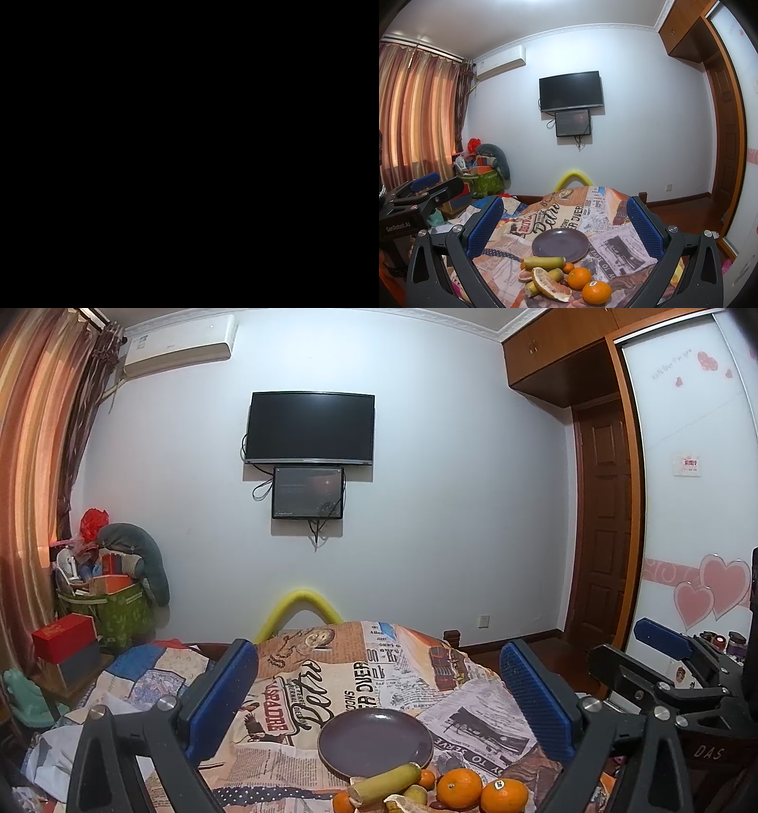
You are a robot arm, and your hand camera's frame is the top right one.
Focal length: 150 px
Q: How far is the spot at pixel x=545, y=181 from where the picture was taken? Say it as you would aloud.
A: One hundred eighty-four centimetres
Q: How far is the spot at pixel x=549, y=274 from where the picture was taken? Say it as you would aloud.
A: Twenty-eight centimetres
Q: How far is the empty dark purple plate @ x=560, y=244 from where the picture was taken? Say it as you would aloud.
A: Forty-five centimetres
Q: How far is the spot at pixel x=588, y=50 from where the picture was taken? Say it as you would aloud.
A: One hundred fifty centimetres
